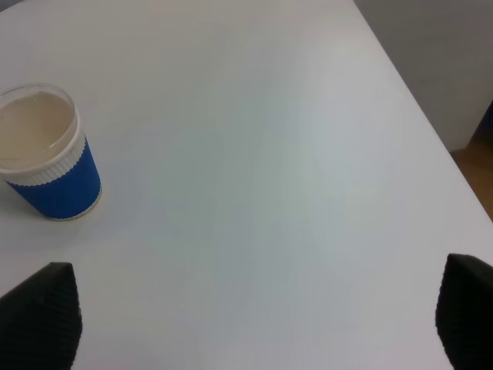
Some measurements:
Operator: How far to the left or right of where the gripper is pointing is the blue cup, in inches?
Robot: left by 5.7
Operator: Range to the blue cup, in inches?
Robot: 13.2
